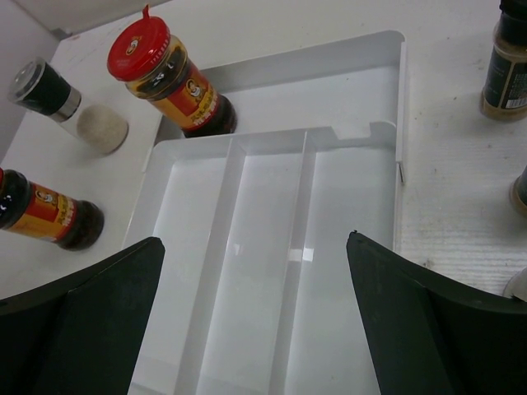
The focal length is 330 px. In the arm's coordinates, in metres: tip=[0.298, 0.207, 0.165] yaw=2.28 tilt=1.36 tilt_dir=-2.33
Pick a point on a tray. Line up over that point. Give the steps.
Tray: at (253, 210)
Going straight down, the gripper lands at: (335, 294)
Offset right in the image: about -0.073 m
Offset up in the image: about 0.089 m
Image right, in the arm's axes = (cos(yaw), sin(yaw)) = (cos(2.28), sin(2.28)) = (-0.651, 0.759)
Image up, in the arm's axes = (-sin(yaw), cos(yaw)) = (-0.759, -0.651)
Move = offset right * image right + offset up * image up = -0.073 * (-0.651, 0.759) + 0.089 * (-0.759, -0.651) = (-0.020, -0.113) m
Goal = tip + move = (0.298, 0.207) + (-0.020, -0.113) = (0.278, 0.094) m
Distance to move = sqrt((-0.020)^2 + (-0.113)^2) = 0.115 m
Lined up before the move (within 0.02 m)? 0.115 >= 0.02, so no
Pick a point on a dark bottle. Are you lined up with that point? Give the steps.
Dark bottle: at (35, 211)
Going straight down, the gripper lands at: (335, 294)
Offset right in the image: about -0.287 m
Offset up in the image: about 0.094 m
Image right, in the arm's axes = (cos(yaw), sin(yaw)) = (cos(2.28), sin(2.28)) = (-0.651, 0.759)
Image up, in the arm's axes = (-sin(yaw), cos(yaw)) = (-0.759, -0.651)
Move = offset right * image right + offset up * image up = -0.287 * (-0.651, 0.759) + 0.094 * (-0.759, -0.651) = (0.115, -0.279) m
Goal = tip + move = (0.298, 0.207) + (0.115, -0.279) = (0.413, -0.072) m
Distance to move = sqrt(0.115^2 + (-0.279)^2) = 0.302 m
Lined up (within 0.02 m)? 0.302 >= 0.02, so no
